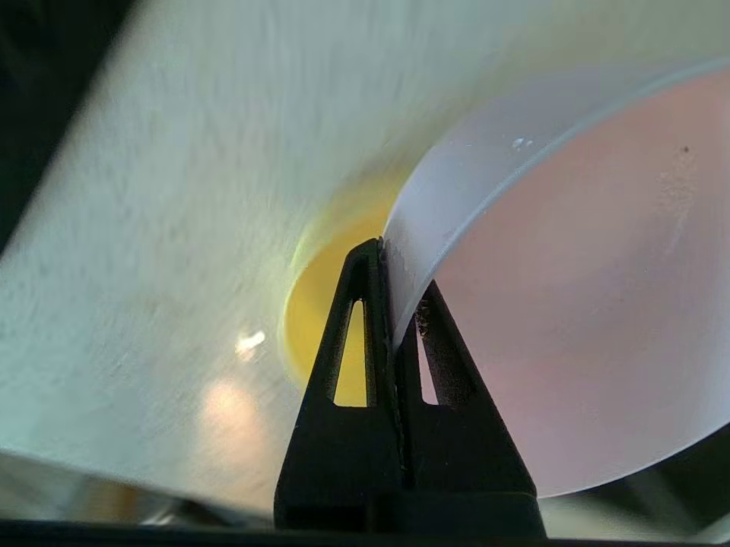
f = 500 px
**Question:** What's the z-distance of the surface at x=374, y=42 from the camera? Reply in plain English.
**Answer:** Looks like 20 centimeters.

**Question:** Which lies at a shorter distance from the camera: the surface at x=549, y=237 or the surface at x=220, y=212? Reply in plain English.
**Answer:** Going with the surface at x=549, y=237.

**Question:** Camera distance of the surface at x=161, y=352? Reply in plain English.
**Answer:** Around 25 centimeters.

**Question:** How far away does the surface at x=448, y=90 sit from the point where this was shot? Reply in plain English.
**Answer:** Roughly 23 centimeters from the viewpoint.

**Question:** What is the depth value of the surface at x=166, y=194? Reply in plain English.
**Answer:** The surface at x=166, y=194 sits about 21 centimeters away.

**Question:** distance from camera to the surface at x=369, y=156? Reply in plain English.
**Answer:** It's 23 centimeters away.

